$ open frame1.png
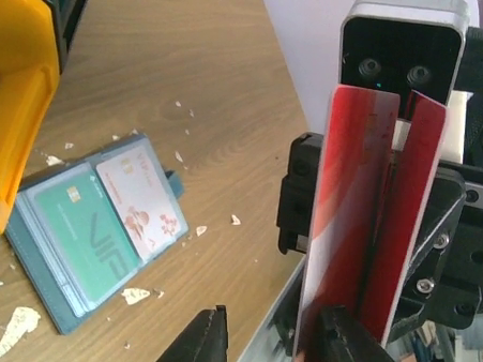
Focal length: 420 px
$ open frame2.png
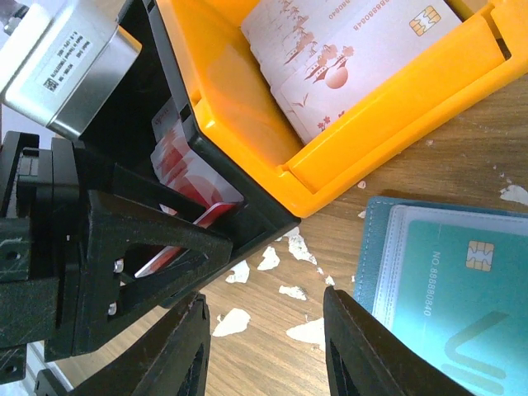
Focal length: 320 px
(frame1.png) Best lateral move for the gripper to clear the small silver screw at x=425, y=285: left.
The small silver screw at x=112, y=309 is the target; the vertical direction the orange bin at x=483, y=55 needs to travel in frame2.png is down.
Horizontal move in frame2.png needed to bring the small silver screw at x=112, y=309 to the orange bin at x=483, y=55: right.
